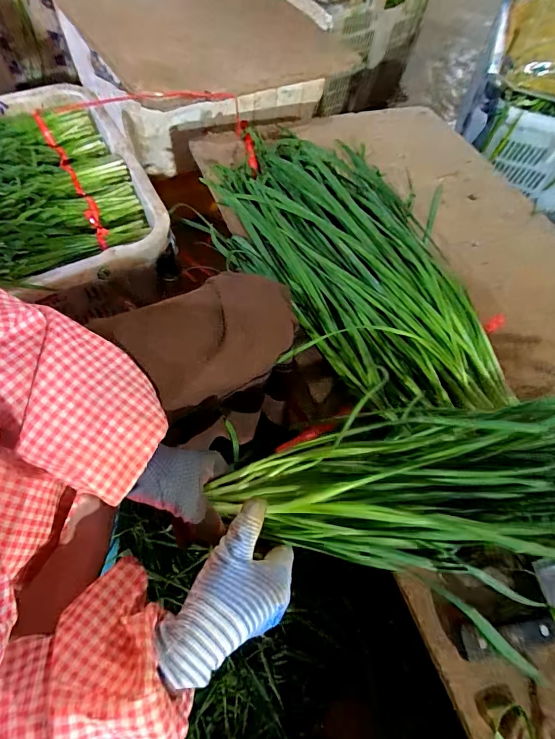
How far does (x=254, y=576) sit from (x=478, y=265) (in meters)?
0.55

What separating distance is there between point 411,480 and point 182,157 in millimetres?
840

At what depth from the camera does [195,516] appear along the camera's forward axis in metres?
0.33

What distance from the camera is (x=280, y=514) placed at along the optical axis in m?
0.35

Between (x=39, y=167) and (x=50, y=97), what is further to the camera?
(x=50, y=97)

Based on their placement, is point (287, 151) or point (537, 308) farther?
point (287, 151)

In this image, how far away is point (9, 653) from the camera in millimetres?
272

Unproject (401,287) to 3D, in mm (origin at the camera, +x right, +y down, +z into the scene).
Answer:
(151, -102, 469)

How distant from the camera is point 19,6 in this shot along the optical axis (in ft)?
3.12

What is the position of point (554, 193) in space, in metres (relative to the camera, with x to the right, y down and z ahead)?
(0.658, -0.421, 0.925)

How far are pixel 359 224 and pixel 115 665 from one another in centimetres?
51.9

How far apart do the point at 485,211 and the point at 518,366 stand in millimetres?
307

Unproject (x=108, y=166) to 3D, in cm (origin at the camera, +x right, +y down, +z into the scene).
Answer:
(-29.5, -35.3, 63.3)

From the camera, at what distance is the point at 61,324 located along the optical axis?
1.094 feet

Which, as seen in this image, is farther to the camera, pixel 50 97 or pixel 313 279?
pixel 50 97

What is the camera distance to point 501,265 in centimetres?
59.7

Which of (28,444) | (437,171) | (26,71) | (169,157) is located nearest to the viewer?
(28,444)

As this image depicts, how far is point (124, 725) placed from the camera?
0.23 meters

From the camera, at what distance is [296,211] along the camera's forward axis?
519 mm

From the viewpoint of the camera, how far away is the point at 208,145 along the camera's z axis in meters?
0.64

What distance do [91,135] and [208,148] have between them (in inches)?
9.02

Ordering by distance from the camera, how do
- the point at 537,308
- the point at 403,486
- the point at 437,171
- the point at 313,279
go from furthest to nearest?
the point at 437,171
the point at 537,308
the point at 313,279
the point at 403,486

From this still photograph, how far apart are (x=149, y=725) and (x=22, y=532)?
172 millimetres
